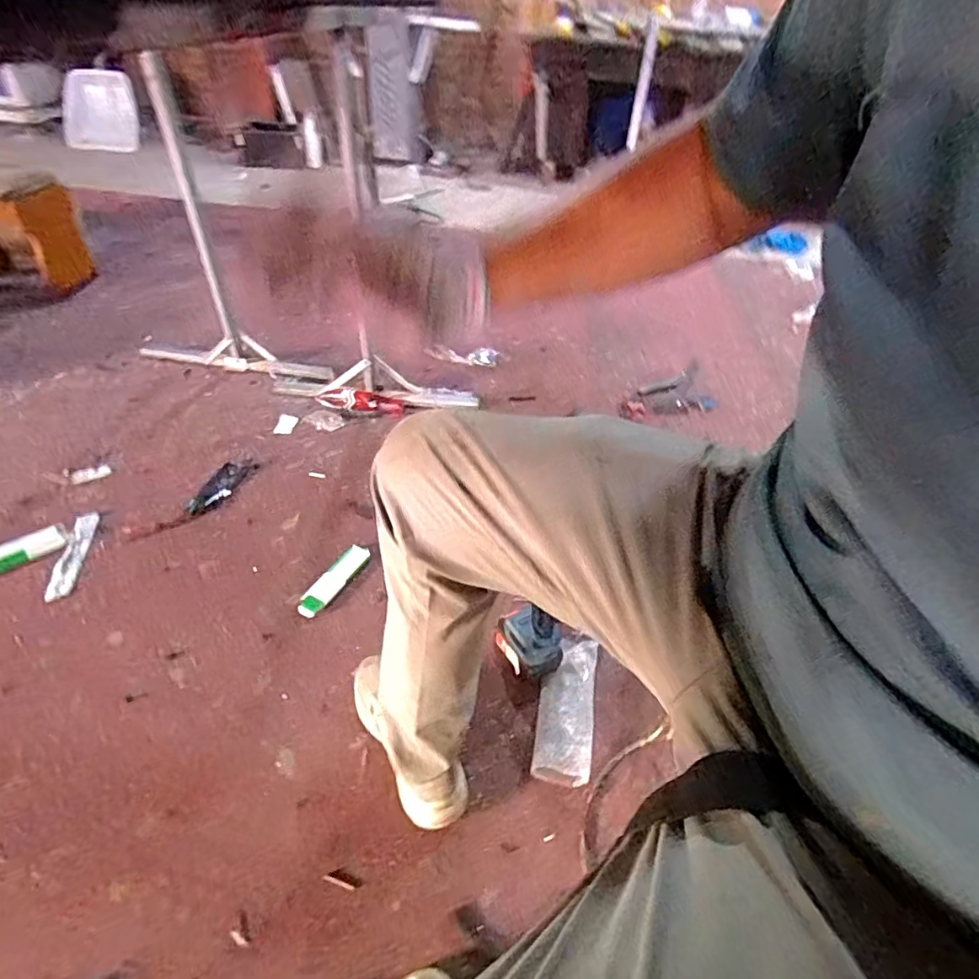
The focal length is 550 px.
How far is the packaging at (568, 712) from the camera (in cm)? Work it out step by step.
Edge pixels: (576, 635), (559, 785)
Actual span ≈ 25.0 cm
Span in pixels = sqrt((576 - 559)^2 + (785 - 635)^2) = 151 px
Depth = focal length * actual span / span in pixels = 550 * 25.0 / 151 = 91.1 cm
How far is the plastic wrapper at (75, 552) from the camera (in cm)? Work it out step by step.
Edge pixels: (89, 513), (54, 601)
Actual span ≈ 18.9 cm
Span in pixels = sqrt((89 - 54)^2 + (601 - 513)^2) = 95 px
Depth = focal length * actual span / span in pixels = 550 * 18.9 / 95 = 109.4 cm
